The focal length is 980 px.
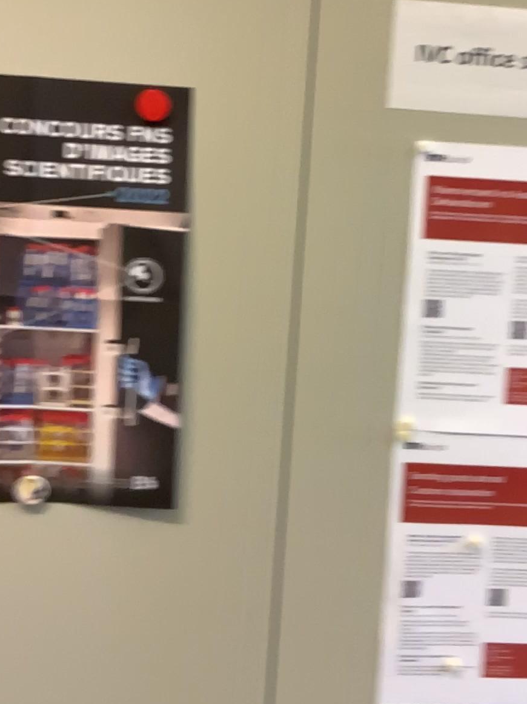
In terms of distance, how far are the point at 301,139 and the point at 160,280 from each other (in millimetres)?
196

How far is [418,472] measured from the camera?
1.02 m

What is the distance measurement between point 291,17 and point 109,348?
370 mm

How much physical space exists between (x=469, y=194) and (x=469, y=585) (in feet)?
1.35

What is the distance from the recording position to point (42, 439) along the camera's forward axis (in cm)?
99

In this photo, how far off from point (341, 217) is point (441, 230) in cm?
10

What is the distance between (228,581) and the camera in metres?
1.03

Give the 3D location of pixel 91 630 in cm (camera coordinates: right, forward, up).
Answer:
(-17, 104, -28)

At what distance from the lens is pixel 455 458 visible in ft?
3.32

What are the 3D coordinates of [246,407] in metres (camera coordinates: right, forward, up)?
(-0.02, 1.00, -0.06)

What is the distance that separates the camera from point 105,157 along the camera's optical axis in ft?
3.08

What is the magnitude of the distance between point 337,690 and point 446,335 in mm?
394

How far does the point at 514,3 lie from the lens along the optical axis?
930 mm

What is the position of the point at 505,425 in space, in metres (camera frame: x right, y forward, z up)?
(0.25, 1.01, -0.08)

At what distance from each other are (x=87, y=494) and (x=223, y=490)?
14 cm

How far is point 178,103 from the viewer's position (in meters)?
0.93

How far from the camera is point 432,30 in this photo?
0.93 metres

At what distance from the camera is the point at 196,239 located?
961mm
